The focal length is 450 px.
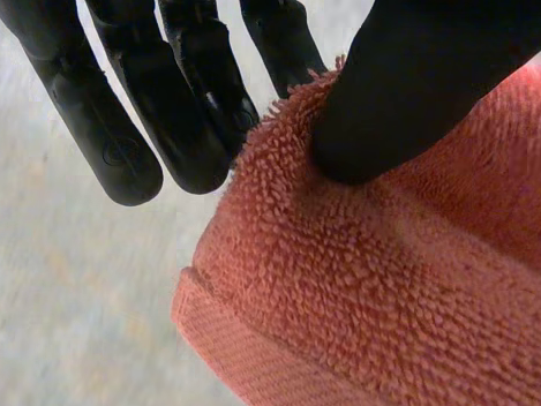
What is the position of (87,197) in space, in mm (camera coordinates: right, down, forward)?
(-285, -8, 690)

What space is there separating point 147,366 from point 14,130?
425mm

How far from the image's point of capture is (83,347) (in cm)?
64.3

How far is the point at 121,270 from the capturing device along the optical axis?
2.202 ft

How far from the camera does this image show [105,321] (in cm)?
65.3

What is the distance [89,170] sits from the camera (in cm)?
69.9

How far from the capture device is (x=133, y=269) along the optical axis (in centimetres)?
67.3

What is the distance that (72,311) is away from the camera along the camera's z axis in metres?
0.653

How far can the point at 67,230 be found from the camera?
67.8 centimetres

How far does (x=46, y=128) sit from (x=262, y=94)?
0.353m

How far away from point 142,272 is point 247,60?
1.268 ft

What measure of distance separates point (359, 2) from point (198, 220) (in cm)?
48.2

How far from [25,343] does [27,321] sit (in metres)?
0.031

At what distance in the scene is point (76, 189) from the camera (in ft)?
2.269

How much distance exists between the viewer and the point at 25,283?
0.657m

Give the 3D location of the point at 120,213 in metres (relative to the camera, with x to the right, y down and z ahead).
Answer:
(-0.232, 0.017, 0.689)

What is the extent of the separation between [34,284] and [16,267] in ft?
0.125

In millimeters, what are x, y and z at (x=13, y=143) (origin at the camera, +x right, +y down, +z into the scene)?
(-410, -95, 699)
